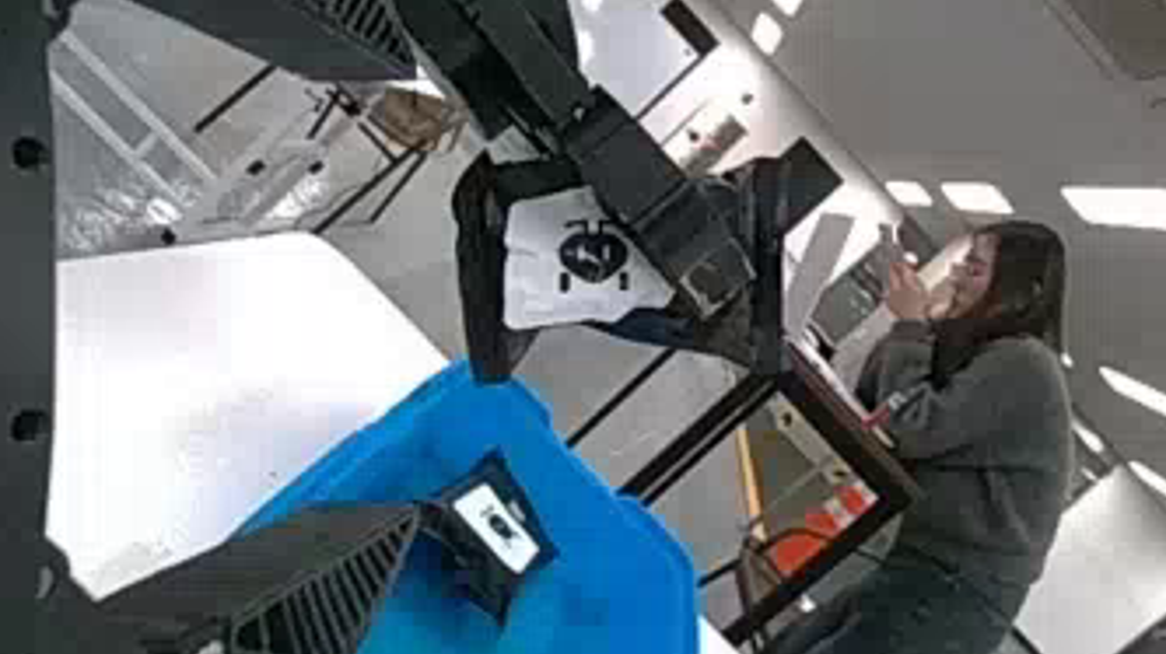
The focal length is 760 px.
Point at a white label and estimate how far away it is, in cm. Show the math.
Pixel: (484, 512)
Endpoints: (468, 495), (530, 562)
Size in the image = sqrt((530 - 468)**2 + (562 - 495)**2) = 91 px
Actual size ~ 6.1 cm
Depth = focal length * actual size / size in the image = 760 * 6.1 / 91 = 50.9 cm
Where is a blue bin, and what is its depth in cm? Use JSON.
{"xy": [593, 648], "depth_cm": 51.0}
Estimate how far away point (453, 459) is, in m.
0.543
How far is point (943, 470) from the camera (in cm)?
135.2
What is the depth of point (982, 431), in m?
1.306
